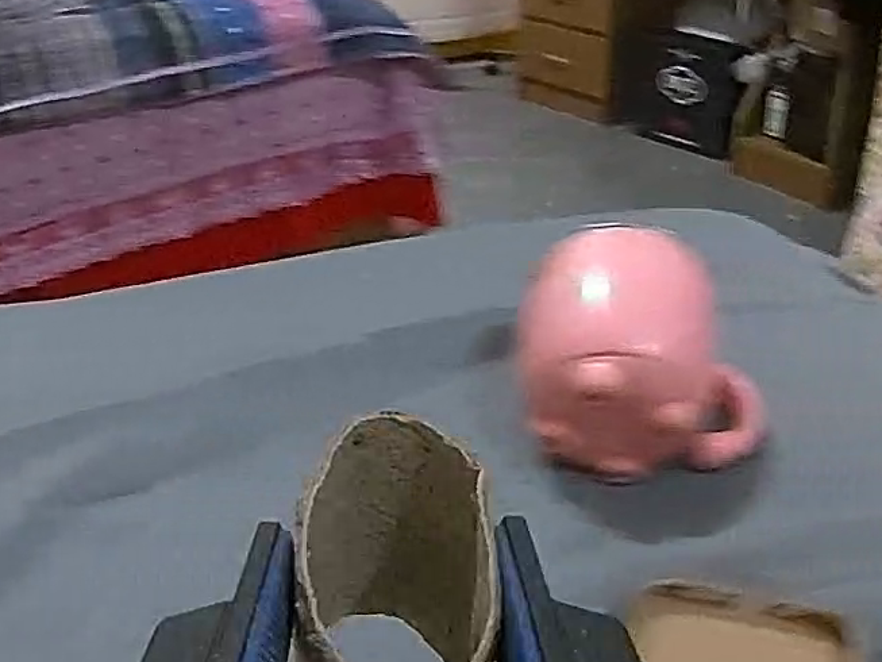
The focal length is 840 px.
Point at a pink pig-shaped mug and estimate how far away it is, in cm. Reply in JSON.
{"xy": [616, 333], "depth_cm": 27.5}
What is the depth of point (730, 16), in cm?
204.2
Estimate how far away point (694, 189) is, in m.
1.91
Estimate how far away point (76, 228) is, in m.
1.08
